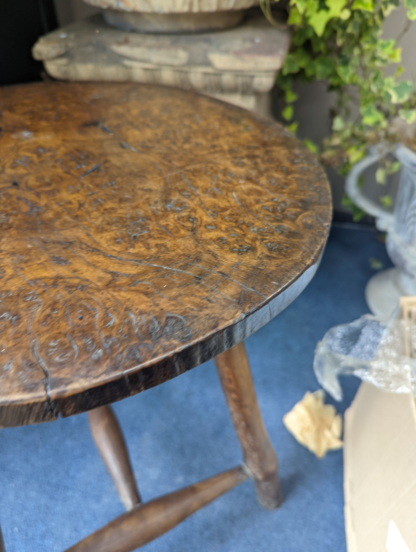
| width of the tapered wooden table leg at (x=249, y=425) in scene | 4 cm. |
| the crumpled paper at (x=315, y=424) aperture needed | 11 cm. |
| camera depth of the tapered wooden table leg at (x=249, y=425) | 93 cm. |
